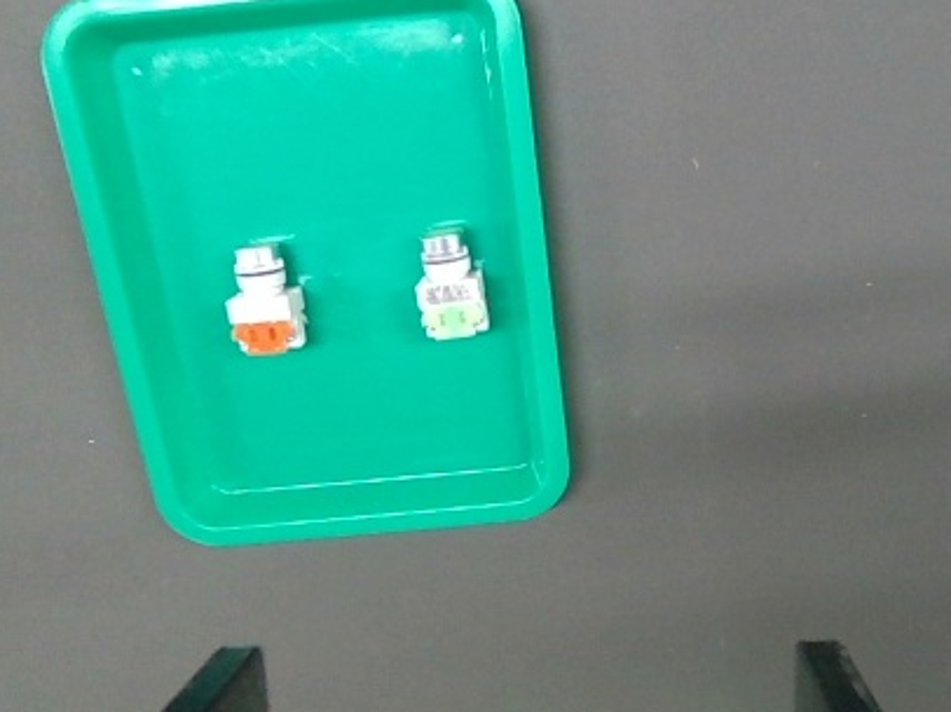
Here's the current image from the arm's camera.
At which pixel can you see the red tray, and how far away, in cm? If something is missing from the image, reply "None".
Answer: None
Find a green tray. Give the pixel, then the depth in cm. If something is missing from the image, reply "None".
Answer: (352, 425), 58.9 centimetres
